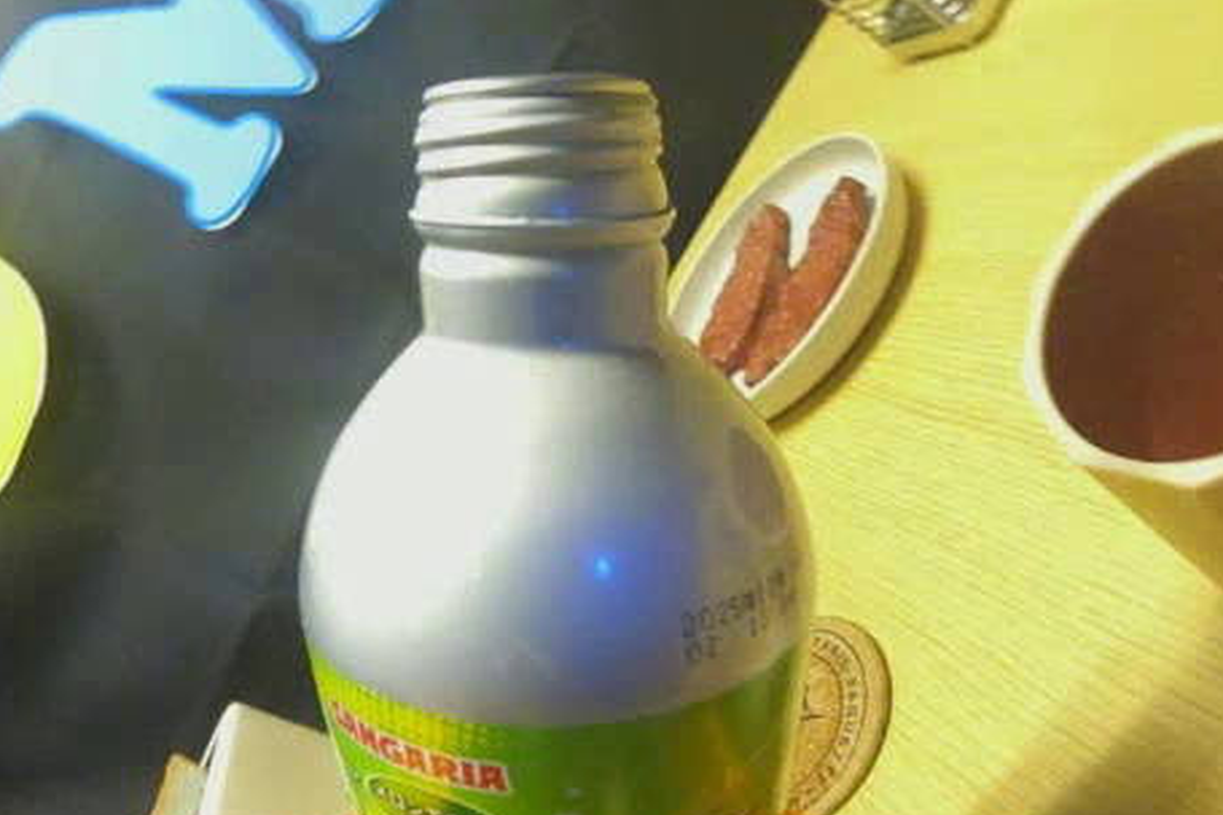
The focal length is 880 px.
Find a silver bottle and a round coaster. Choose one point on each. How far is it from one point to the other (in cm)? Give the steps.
Silver bottle: at (557, 555), depth ≈ 8.2 cm
Round coaster: at (842, 668), depth ≈ 31.4 cm
Offset across the image ≈ 12.4 cm
Depth offset = 31.4 - 8.2 = 23.2 cm
Straight-line distance = sqrt(offset across the image^2 + depth offset^2) = sqrt(12.4^2 + 23.2^2) = 26.3 cm
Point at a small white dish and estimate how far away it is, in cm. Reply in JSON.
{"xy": [831, 157], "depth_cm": 51.0}
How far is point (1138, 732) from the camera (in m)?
0.200
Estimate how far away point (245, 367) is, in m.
0.696
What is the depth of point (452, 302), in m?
0.089
